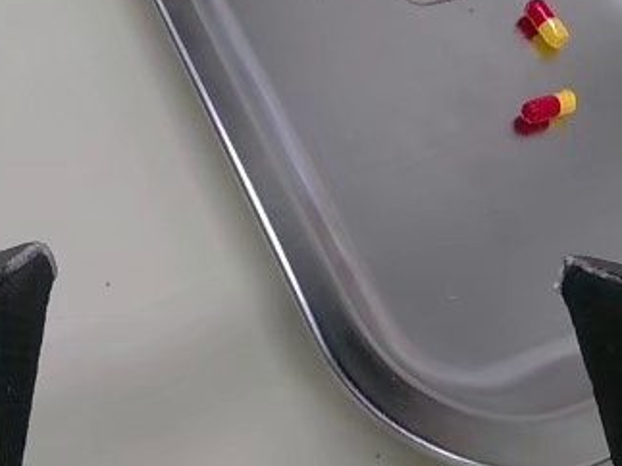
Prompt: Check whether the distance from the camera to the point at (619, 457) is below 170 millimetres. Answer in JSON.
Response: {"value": true}

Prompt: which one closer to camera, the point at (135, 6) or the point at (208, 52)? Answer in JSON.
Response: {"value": "point at (208, 52)"}

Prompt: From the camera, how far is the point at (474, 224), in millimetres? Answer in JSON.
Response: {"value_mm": 214}

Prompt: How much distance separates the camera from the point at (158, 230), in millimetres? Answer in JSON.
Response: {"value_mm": 196}

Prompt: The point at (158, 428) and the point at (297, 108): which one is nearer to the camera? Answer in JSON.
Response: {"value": "point at (158, 428)"}

